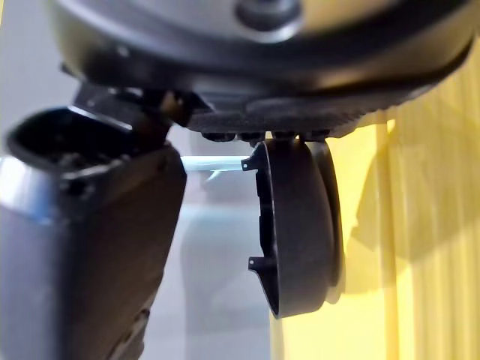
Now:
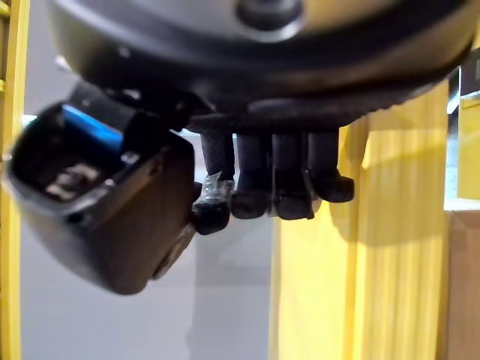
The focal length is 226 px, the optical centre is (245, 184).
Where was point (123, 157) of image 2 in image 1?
moved
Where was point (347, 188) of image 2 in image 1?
moved
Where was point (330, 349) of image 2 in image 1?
out of view
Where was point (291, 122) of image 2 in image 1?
on the gripper
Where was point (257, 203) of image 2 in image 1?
moved
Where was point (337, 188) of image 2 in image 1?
moved
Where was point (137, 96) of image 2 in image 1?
on the gripper
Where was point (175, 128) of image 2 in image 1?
on the gripper
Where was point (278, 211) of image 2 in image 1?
moved
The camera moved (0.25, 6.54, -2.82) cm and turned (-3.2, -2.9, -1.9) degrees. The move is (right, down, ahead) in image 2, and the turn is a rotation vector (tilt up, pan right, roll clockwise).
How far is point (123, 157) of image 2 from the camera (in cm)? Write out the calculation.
Match in image 1: it moved, so can't triangulate
Depth: about 5.2 cm
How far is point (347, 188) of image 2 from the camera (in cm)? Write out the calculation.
Match in image 1: it moved, so can't triangulate
Depth: about 11.1 cm
